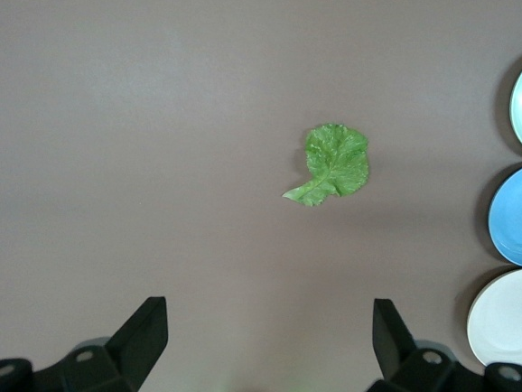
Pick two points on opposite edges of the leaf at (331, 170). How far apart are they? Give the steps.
Actual size ≈ 14.3 cm
Edges: (318, 204), (349, 128)
Apparent size = √((349 − 318)² + (204 − 128)²) = 82 px
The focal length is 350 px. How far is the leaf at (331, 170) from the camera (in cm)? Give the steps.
Distance from the camera = focal length × actual size / apparent size = 350 × 14.3 / 82 = 61.0 cm
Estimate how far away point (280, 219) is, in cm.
63.5
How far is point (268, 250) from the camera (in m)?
0.646
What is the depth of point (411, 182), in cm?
62.9
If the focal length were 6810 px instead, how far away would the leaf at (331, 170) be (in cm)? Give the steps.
Distance from the camera = focal length × actual size / apparent size = 6810 × 14.3 / 82 = 1187.6 cm
